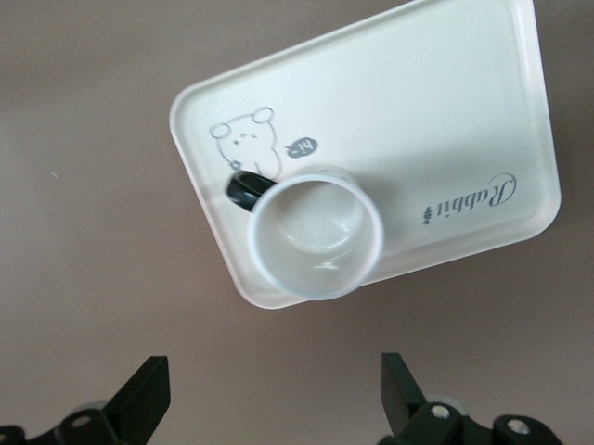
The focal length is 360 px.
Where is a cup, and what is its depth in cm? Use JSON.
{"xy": [314, 226], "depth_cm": 34.1}
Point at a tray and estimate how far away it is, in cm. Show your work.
Location: (419, 97)
Endpoints: (340, 30), (410, 270)
Apparent size = √((410 - 340)² + (270 - 30)²) = 250 px
Actual size ≈ 22.3 cm
Depth = focal length · actual size / apparent size = 360 · 22.3 / 250 = 32.1 cm
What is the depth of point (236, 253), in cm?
35.2
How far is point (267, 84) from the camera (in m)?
0.31
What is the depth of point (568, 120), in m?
0.30
